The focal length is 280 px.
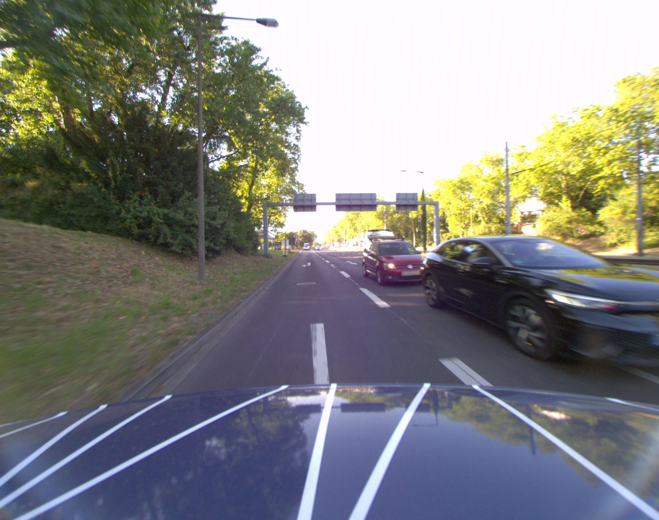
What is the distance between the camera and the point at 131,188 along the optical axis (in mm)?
13106

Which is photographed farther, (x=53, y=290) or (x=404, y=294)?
(x=404, y=294)

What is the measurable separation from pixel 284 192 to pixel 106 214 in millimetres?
31860

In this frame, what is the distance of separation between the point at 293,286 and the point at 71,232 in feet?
28.2

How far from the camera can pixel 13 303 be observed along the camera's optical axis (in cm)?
512

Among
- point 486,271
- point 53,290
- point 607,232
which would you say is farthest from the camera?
point 607,232

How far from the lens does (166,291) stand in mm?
8146

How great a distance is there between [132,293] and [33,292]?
200 cm

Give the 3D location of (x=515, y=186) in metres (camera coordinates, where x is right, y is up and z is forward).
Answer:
(28.51, 11.23, 40.92)

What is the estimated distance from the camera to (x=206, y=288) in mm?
9784

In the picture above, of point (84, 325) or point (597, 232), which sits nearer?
point (84, 325)

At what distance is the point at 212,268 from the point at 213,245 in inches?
64.8

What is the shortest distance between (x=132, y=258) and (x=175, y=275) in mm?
1500

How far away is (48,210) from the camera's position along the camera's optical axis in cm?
1093

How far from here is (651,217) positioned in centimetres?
3145

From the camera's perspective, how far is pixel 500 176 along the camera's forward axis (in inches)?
1949

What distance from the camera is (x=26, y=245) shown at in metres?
7.09

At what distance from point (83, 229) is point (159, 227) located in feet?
8.21

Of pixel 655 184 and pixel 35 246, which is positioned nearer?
pixel 35 246

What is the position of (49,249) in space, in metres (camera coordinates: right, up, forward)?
(-7.43, 0.29, 7.48)

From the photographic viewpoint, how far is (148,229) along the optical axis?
11.9 m

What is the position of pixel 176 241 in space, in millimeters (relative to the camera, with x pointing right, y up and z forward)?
(-7444, 940, 13561)

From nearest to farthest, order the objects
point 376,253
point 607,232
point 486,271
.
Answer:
1. point 486,271
2. point 376,253
3. point 607,232
